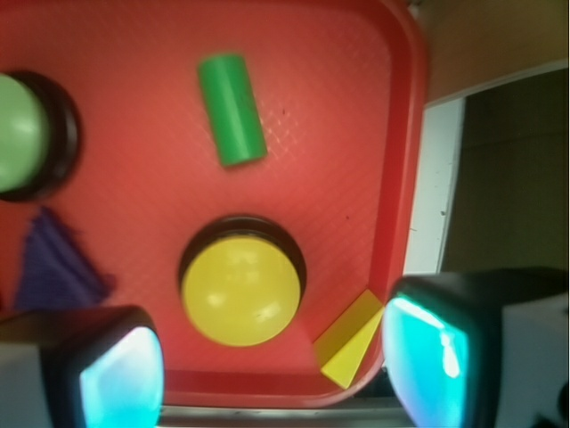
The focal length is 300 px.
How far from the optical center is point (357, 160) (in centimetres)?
19.9

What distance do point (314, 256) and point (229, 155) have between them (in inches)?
3.64

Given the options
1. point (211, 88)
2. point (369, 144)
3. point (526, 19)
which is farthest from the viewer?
point (369, 144)

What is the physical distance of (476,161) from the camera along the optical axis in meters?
0.204

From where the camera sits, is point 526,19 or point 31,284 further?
point 31,284

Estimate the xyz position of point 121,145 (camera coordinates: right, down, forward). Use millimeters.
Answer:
(-96, -47, 186)

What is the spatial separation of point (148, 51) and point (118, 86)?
29 millimetres

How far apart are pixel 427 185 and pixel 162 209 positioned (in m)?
0.186

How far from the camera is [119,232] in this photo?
7.68 inches

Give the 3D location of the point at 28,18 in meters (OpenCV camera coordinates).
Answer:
(-0.161, -0.133, 0.170)

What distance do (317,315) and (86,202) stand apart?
179mm

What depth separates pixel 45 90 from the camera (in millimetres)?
167

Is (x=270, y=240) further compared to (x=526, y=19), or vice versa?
(x=270, y=240)

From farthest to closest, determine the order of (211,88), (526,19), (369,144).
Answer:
(369,144)
(211,88)
(526,19)

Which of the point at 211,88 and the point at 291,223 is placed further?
the point at 291,223

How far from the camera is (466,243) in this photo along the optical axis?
212 millimetres

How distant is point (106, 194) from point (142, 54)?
93 mm

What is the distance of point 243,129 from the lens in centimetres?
16.5

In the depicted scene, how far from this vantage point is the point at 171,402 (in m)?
0.211

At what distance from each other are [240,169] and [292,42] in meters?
0.088

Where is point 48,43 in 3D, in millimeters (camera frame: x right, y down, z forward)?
(-145, -114, 173)

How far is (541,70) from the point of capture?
10.3 centimetres

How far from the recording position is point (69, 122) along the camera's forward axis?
6.88 inches
